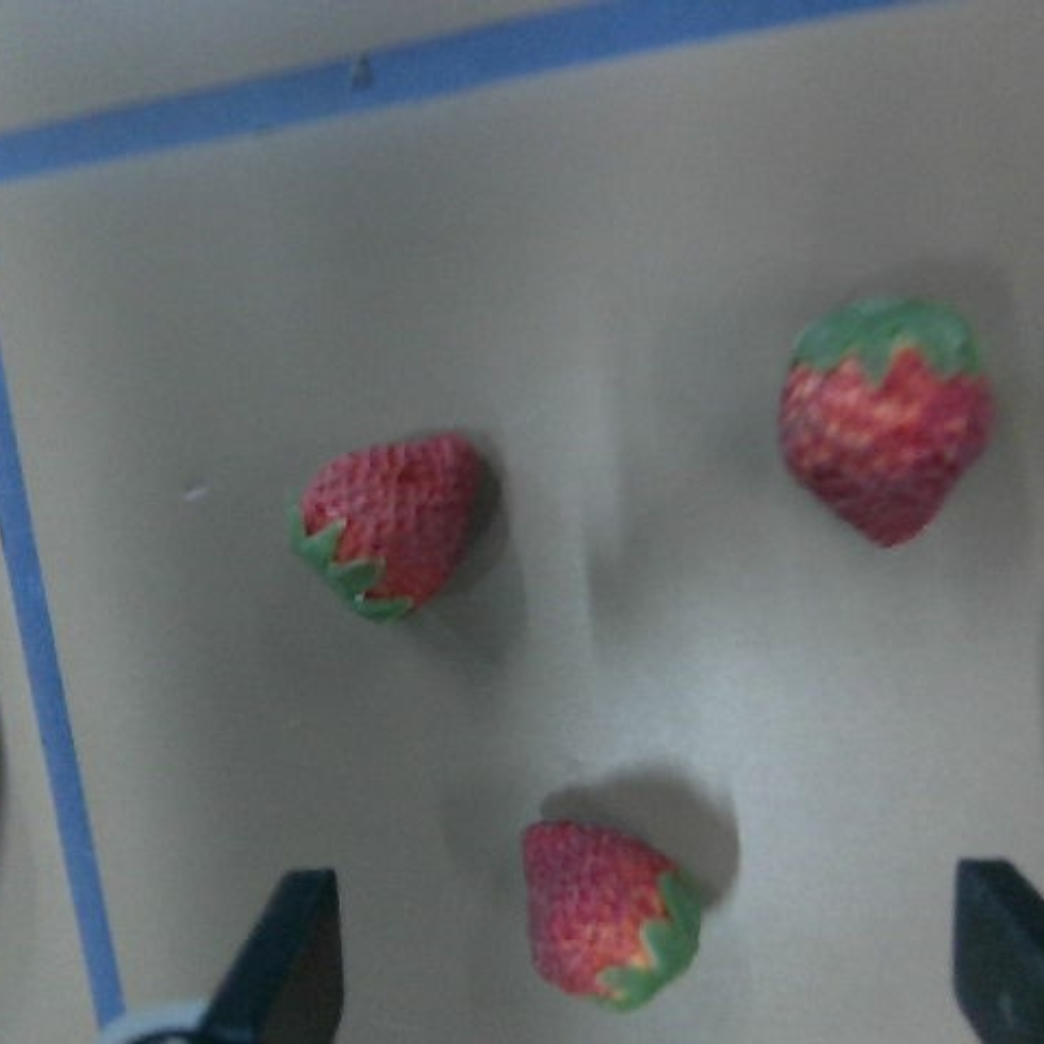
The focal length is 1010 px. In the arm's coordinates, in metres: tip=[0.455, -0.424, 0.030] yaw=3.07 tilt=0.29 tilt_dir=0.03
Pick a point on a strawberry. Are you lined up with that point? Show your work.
Strawberry: at (888, 396)
Where the gripper would land: (683, 797)
Gap right in the image ≈ 0.036 m
Gap up in the image ≈ 0.077 m
Image right, in the arm's axes = (cos(yaw), sin(yaw)) = (cos(3.07), sin(3.07)) = (-0.997, 0.072)
Image up, in the arm's axes = (-sin(yaw), cos(yaw)) = (-0.072, -0.997)
Move = gap right · image right + gap up · image up = 0.036 · (-0.997, 0.072) + 0.077 · (-0.072, -0.997) = (-0.041, -0.074) m
New position = tip + move = (0.455, -0.424) + (-0.041, -0.074) = (0.414, -0.498) m
Distance to move = √((-0.041)² + (-0.074)²) = 0.085 m
Lined up (within 0.02 m)? 0.085 ≥ 0.02, so no
